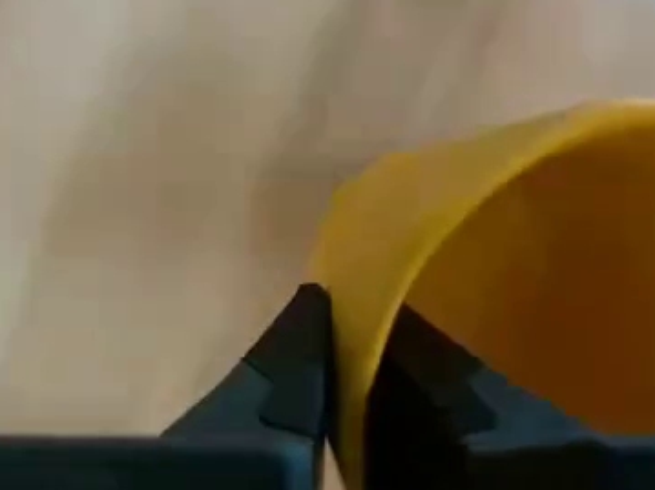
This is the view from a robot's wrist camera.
Okay, the surface at column 292, row 257 versus the surface at column 508, row 487: which one's closer to the camera? Return JSON.

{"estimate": "surface at column 508, row 487"}

Compute the norm of the vector from the surface at column 508, row 487 to the surface at column 4, row 39. Give it in centimeters. Return JSON.

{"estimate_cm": 14.6}

what depth is the surface at column 30, row 126 at
Give it in centimeters. Return JSON.

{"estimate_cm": 14.6}

Checking: how far is the surface at column 4, row 39 from my camera right now in centimeters? Return JSON.

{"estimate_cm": 13.7}

what is distance between the surface at column 292, row 257 and the surface at column 6, row 312
Give it in centimeters. Return JSON.

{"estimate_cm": 8.2}

Is the surface at column 6, row 312 set back farther from the camera than the surface at column 274, row 328? Return JSON.

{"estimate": true}

Camera distance of the surface at column 212, row 4 in centimeters? Return JSON.

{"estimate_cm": 14.5}

